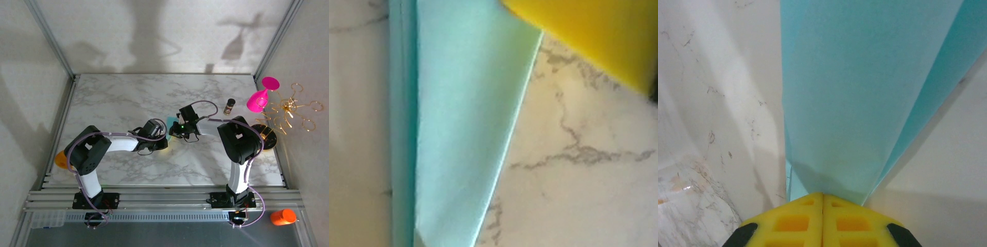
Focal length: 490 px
The distance between the lens and the marble table at pixel (647, 233) is 13 cm.
Between the spot at pixel (360, 231) and the spot at pixel (455, 180), the distance is 2 cm.
distance from the folded teal paper at pixel (456, 109) to the marble table at pixel (647, 233) is roughly 7 cm
The folded teal paper at pixel (456, 109) sits 9 cm from the camera.
Of the two, the spot at pixel (558, 91) and the spot at pixel (350, 157), the one nearest the camera is the spot at pixel (350, 157).
The z-distance from the camera to the spot at pixel (360, 141) is 8 cm.
The camera depth at the spot at pixel (432, 138) is 9 cm.
The distance of the spot at pixel (350, 157) from the spot at pixel (401, 155) is about 1 cm.
